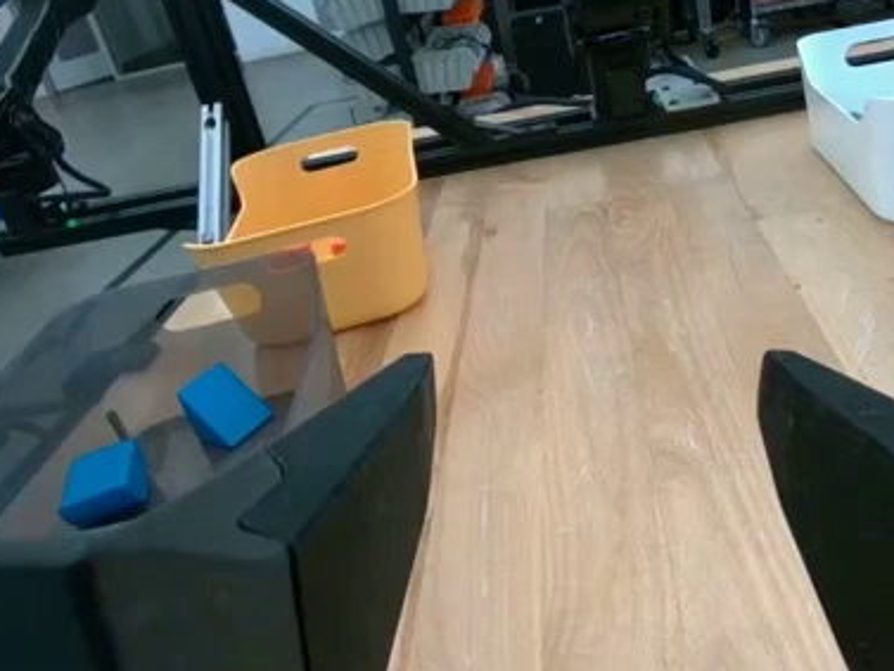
- the blue bar block seen at (228, 411) relative to gripper (cm; use signs: + is right and up and forward): [-15.4, -15.3, +23.0]
